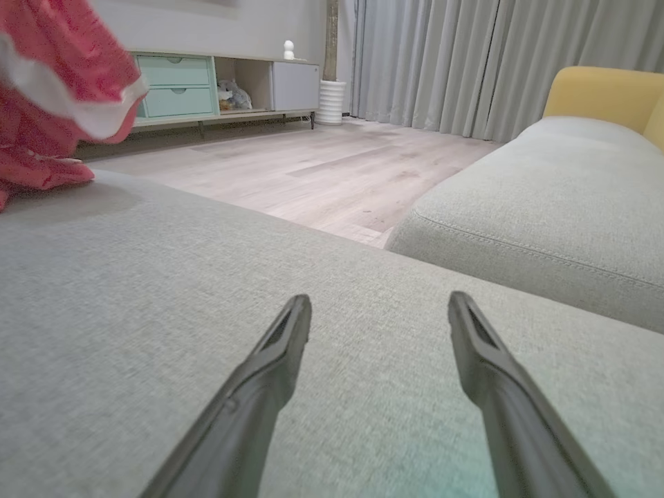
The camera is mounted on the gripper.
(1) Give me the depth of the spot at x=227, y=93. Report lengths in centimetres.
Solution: around 248.2 centimetres
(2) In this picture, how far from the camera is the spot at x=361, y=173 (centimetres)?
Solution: around 188.7 centimetres
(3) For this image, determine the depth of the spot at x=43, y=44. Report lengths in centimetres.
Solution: around 27.8 centimetres
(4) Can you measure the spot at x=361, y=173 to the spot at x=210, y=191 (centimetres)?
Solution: around 78.0 centimetres
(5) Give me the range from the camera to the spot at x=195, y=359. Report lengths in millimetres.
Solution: around 146 millimetres
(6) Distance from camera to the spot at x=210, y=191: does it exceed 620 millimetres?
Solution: yes
